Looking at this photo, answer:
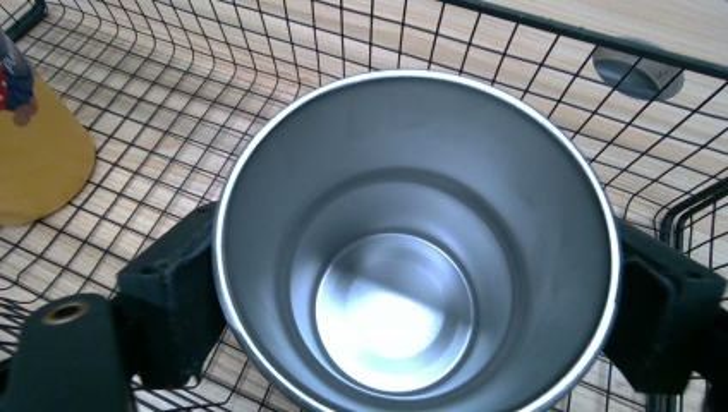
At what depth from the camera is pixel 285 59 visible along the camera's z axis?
211 millimetres

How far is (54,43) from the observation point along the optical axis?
0.215 metres

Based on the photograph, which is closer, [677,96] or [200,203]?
[200,203]

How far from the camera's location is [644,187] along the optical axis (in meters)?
0.168

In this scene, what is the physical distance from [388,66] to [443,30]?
4.6 cm

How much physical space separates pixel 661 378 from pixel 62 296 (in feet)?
0.649

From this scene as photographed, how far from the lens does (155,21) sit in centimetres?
22.3

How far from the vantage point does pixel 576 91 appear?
203mm

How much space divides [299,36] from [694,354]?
0.723 feet

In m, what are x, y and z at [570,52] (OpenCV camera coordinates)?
(0.121, -0.090, 0.217)

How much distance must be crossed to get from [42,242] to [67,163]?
0.122ft

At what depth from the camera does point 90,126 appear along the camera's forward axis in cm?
19.1

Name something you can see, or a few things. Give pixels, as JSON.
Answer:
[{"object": "steel cup", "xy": [416, 249]}]

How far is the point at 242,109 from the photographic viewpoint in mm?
195

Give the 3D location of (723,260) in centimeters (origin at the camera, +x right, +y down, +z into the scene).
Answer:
(15.8, 2.4, 16.2)

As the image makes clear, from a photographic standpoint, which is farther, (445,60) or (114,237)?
(445,60)

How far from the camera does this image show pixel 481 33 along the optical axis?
0.223 metres

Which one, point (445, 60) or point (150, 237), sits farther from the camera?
point (445, 60)
